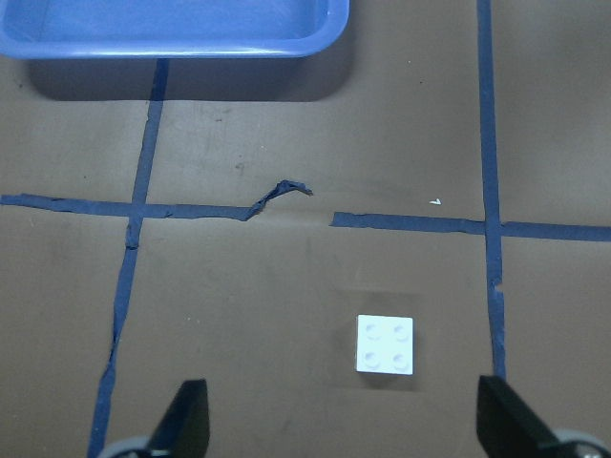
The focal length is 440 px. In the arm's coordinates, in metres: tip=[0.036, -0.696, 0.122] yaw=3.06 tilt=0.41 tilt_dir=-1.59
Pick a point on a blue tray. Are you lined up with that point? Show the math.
Blue tray: pixel (39, 29)
Spot straight below the gripper: (334, 378)
Offset right in the picture ≈ -0.221 m
Offset up in the picture ≈ 0.265 m
Picture right, in the arm's axes = (cos(yaw), sin(yaw)) = (cos(3.06), sin(3.06)) = (-0.997, 0.082)
Picture up, in the arm's axes = (-sin(yaw), cos(yaw)) = (-0.082, -0.997)
Move = offset right * picture right + offset up * picture up = -0.221 * (-0.997, 0.082) + 0.265 * (-0.082, -0.997) = (0.199, -0.282) m
Goal = tip + move = (0.036, -0.696) + (0.199, -0.282) = (0.235, -0.978) m
Length of the move = sqrt(0.199^2 + (-0.282)^2) = 0.345 m
Lined up (within 0.02 m)? 0.345 >= 0.02, so no
